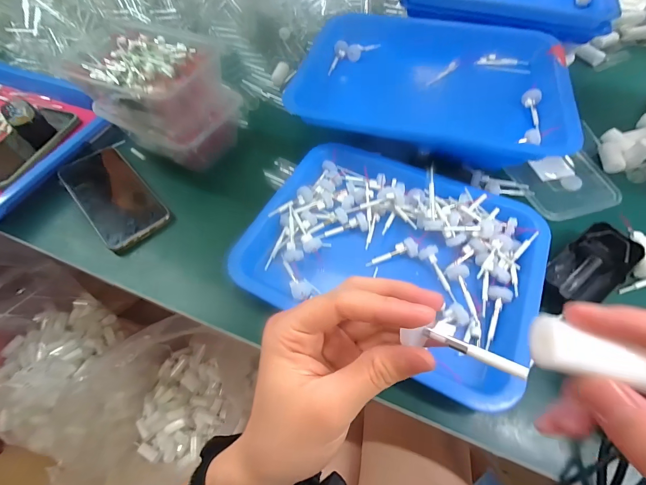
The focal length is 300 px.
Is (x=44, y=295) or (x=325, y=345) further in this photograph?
(x=44, y=295)

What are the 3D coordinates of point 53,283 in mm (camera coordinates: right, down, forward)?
(-587, 90, 664)

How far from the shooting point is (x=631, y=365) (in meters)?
0.110

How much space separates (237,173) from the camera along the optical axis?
0.457m

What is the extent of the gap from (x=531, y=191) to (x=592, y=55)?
37.0 centimetres

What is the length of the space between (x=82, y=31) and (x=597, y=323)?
0.780 meters

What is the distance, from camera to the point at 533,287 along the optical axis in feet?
0.944

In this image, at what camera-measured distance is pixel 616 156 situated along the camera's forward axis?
1.280 feet

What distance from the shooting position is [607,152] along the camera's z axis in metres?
0.397

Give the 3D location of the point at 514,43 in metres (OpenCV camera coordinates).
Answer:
(0.292, -0.303, 0.464)

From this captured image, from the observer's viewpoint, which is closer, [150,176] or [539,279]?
[539,279]

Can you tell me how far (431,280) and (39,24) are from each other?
746 mm

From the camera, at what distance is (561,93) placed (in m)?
0.361

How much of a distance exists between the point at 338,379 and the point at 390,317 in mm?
40

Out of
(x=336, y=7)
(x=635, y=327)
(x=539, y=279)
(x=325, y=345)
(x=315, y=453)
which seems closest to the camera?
(x=635, y=327)

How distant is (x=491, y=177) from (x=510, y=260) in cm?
11.6

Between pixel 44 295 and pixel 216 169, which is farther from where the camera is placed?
pixel 44 295

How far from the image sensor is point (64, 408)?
0.605m

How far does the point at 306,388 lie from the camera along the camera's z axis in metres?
0.142

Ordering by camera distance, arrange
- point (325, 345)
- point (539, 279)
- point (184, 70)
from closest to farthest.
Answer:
point (325, 345), point (539, 279), point (184, 70)

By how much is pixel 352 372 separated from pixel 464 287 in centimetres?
19.9

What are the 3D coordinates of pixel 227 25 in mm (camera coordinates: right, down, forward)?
(-180, -412, 578)

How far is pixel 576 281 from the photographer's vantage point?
0.971 feet
